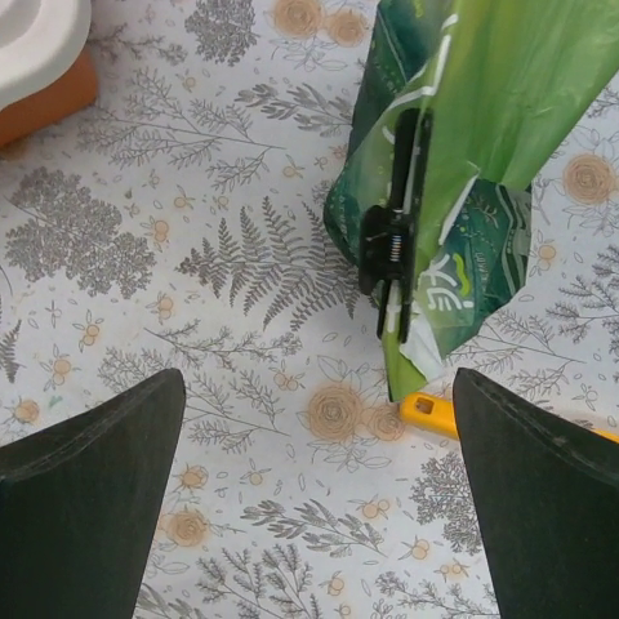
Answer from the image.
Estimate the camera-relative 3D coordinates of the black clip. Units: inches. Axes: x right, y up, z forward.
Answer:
[1.0, 1.4, 7.8]
